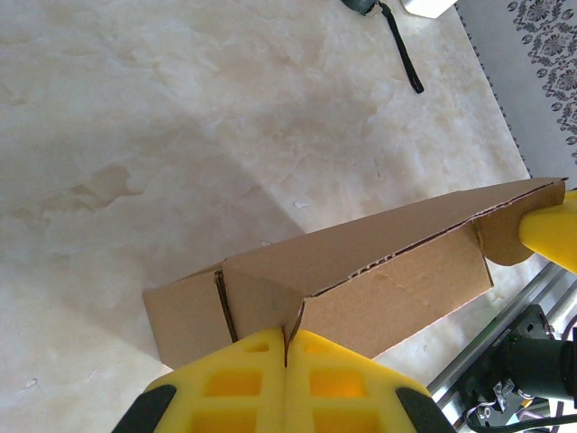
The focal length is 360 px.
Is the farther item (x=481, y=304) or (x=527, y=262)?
(x=527, y=262)

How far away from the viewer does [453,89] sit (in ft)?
1.66

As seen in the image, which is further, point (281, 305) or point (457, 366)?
point (457, 366)

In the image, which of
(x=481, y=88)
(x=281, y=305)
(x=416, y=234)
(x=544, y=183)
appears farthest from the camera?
(x=481, y=88)

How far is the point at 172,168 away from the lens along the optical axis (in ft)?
0.91

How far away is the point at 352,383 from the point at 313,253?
0.06m

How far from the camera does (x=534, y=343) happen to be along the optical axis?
394 mm

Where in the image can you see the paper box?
(379, 271)

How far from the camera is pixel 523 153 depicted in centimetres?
61.9

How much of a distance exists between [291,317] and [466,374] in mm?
376

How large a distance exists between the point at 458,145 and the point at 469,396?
30.9 cm

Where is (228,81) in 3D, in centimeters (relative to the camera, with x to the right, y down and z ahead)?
(-4.9, -12.4, 32.0)

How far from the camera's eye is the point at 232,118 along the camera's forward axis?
12.30 inches

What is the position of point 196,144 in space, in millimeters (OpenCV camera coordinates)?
(-70, -61, 291)

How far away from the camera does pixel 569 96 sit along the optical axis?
1.797 ft

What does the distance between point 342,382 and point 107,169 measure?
23.7cm

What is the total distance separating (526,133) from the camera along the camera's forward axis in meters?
0.61

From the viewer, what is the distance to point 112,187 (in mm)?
251
